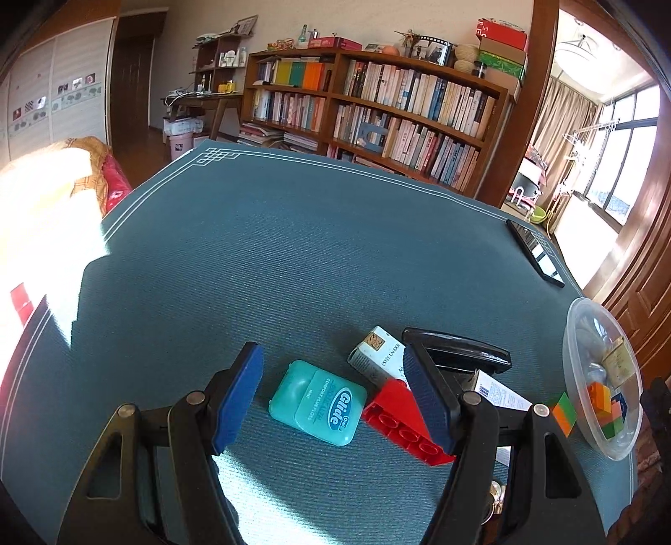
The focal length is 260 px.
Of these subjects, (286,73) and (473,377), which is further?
(286,73)

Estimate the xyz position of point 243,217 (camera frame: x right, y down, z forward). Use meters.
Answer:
(-0.096, -0.068, 0.263)

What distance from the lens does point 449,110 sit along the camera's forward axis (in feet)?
2.740

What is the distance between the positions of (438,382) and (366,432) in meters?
0.081

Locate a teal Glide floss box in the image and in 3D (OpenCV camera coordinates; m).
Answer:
(318, 403), at (-0.007, 0.068, 0.131)

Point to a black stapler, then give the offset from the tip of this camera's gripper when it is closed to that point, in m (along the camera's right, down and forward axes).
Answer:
[456, 350], offset (0.088, 0.014, 0.029)

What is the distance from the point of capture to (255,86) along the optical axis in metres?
1.359

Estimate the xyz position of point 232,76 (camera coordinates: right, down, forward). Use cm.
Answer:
(-87.4, -180.8, 162.4)

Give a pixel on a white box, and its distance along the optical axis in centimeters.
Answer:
(498, 392), 14.0 centimeters

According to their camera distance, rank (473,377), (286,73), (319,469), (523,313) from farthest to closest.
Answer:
(286,73) → (523,313) → (473,377) → (319,469)

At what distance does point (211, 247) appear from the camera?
0.222 metres

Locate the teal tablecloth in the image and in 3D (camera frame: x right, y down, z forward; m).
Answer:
[272,260], at (-0.052, -0.017, 0.225)

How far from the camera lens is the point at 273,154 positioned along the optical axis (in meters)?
0.413

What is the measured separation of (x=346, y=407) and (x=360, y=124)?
131.6cm

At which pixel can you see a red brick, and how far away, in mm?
(394, 415), 119 mm

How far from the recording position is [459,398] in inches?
2.88

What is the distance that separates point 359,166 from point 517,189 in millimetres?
2765

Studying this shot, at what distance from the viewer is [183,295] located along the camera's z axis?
0.588 feet

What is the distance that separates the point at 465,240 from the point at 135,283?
15.35 inches

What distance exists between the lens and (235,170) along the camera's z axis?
13.62 inches

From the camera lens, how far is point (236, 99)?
1.437m

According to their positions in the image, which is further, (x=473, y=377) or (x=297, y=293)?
(x=297, y=293)
